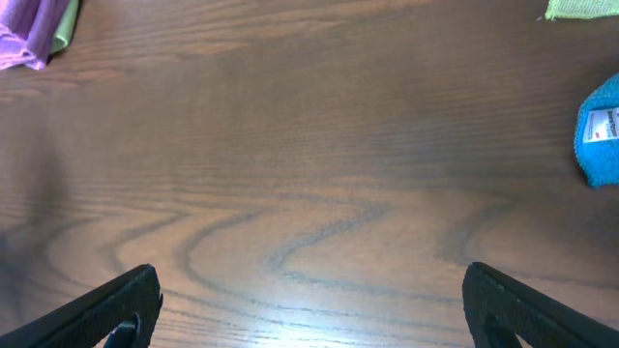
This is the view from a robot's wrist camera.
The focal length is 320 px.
**Question:** So how far away from us is the blue cloth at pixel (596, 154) in this picture? Measure in meters.
**Answer:** ~0.203 metres

**Question:** lateral delta fingertips to the blue cloth
Measure in meters.
**Answer:** right 0.189 metres

